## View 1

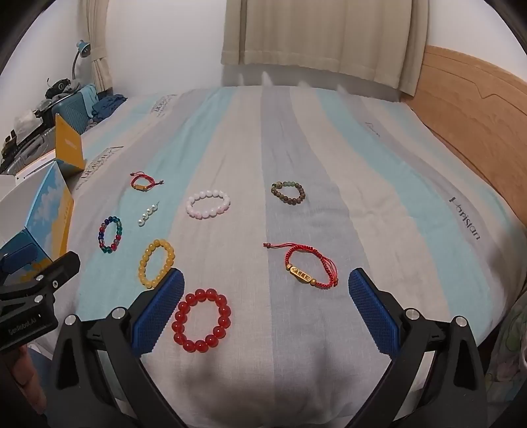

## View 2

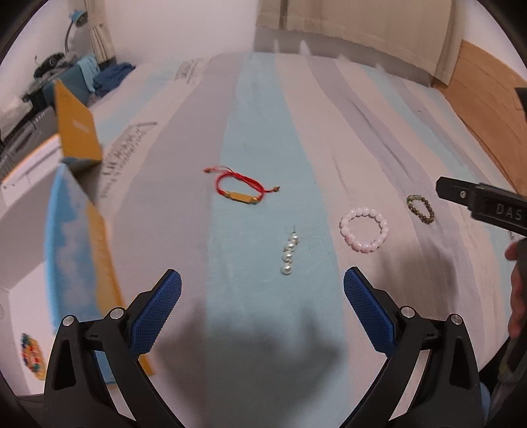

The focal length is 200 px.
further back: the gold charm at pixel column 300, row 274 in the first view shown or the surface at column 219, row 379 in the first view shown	the gold charm at pixel column 300, row 274 in the first view shown
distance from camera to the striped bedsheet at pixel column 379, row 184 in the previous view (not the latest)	40.9 cm
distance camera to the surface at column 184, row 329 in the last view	17.0 cm
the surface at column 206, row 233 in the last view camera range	23.4 cm
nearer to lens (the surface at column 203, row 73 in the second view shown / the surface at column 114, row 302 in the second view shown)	the surface at column 114, row 302 in the second view shown
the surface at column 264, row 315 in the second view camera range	18.5 cm
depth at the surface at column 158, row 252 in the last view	21.5 cm
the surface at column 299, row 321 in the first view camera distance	20.7 cm
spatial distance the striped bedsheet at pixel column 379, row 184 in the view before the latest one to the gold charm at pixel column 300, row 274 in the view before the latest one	30.0 cm
